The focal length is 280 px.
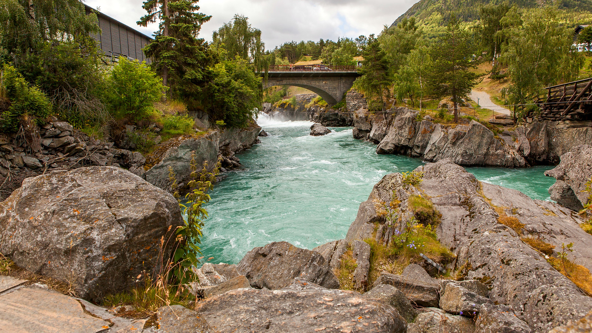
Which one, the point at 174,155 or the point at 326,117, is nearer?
the point at 174,155

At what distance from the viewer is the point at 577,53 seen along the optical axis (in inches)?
1095

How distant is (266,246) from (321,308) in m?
3.76

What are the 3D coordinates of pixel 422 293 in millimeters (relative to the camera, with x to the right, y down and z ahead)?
(2080, 2076, 4637)

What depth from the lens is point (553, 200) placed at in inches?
423

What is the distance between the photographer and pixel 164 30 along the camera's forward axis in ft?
70.8

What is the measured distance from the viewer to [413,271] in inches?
219

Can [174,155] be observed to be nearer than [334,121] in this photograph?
Yes

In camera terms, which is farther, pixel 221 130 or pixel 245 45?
pixel 245 45

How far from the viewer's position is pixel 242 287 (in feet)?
13.3

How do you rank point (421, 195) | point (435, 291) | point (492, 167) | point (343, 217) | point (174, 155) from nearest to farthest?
point (435, 291) < point (421, 195) < point (343, 217) < point (174, 155) < point (492, 167)

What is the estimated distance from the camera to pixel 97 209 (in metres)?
3.35

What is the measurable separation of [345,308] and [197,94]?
23.2 meters

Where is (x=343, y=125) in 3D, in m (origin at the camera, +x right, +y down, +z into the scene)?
(8.88, -7.80, 53.47)

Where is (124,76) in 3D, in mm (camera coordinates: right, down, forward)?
(-9110, -4800, 15016)

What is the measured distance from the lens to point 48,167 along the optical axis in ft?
35.3

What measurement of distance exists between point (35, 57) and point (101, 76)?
8.68 feet

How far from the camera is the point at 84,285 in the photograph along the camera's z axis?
2.96 m

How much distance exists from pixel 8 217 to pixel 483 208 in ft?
28.4

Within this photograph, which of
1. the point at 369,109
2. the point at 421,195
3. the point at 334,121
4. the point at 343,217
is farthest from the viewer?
the point at 334,121

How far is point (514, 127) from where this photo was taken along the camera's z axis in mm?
24359

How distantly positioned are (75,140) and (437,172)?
1468 cm

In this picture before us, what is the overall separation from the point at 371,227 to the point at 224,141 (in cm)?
1991
